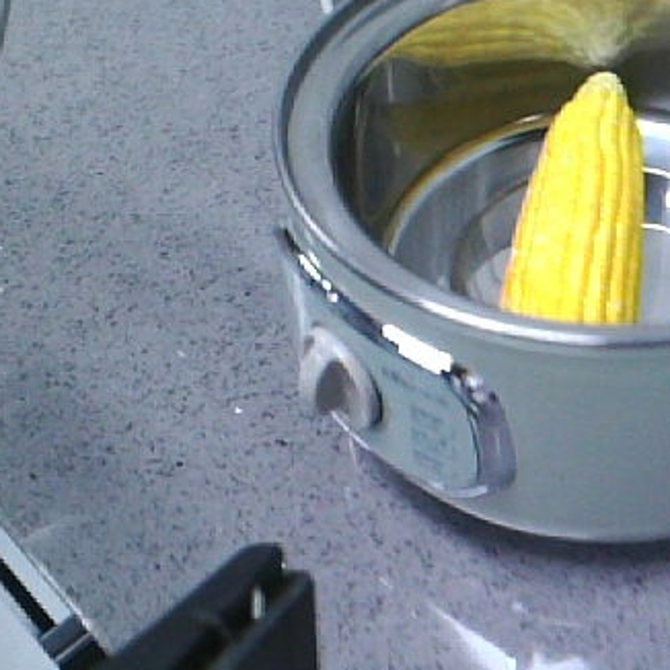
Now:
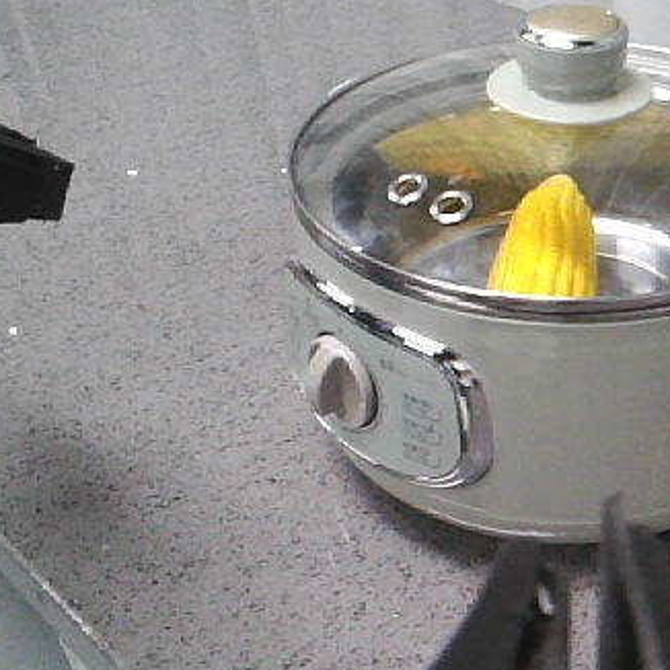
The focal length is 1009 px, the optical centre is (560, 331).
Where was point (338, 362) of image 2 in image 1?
[334, 365]
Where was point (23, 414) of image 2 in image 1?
[13, 354]
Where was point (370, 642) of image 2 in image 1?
[387, 646]
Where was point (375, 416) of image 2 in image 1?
[380, 419]
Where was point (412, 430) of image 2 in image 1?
[422, 440]
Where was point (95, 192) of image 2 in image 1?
[83, 63]
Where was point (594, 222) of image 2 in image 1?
[642, 142]
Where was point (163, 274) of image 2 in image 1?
[160, 173]
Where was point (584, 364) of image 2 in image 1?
[621, 392]
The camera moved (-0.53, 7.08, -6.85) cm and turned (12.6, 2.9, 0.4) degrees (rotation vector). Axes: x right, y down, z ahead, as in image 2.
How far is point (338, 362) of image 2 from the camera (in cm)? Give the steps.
Match in image 1: (334, 365)
Lens distortion: small
Without the rotation = (334, 365) rotated by (-12.6, -2.9, -0.4) degrees = (272, 596)
Disparity in y = 596 − 362 = 234 px
Pixels from centre = 596 − 331 = 265 px
Depth = (focal length × move down − pixels from centre × move ahead) / disparity = (1009 × 7.08 − 265 × (-6.85)) / 234 = (7143.72 − (-1815.25)) / 234 = 8958.97 / 234 = 38.3 cm
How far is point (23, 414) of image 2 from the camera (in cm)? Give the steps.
Match in image 1: (13, 354)
Lens distortion: small
Without the rotation = (13, 354) rotated by (-12.6, -2.9, -0.4) degrees = (-73, 589)
Disparity in y = 589 − 414 = 175 px
Pixels from centre = 589 − 331 = 258 px
Depth = (focal length × move down − pixels from centre × move ahead) / disparity = (1009 × 7.08 − 258 × (-6.85)) / 175 = (7143.72 − (-1767.3)) / 175 = 8911.02 / 175 = 50.9 cm
